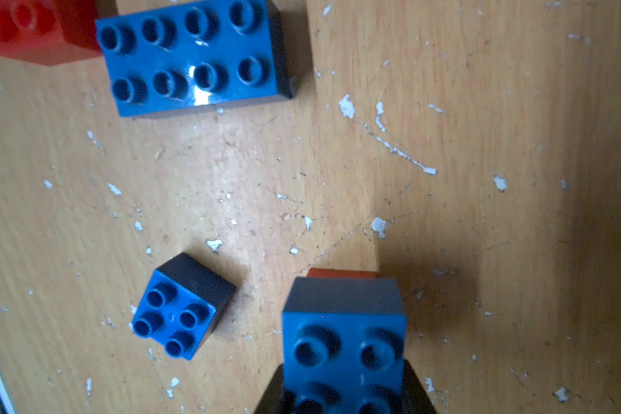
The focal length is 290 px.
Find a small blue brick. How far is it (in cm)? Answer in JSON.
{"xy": [187, 295], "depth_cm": 12.6}
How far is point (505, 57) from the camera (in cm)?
10.8
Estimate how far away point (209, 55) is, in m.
0.10
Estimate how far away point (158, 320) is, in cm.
13.1
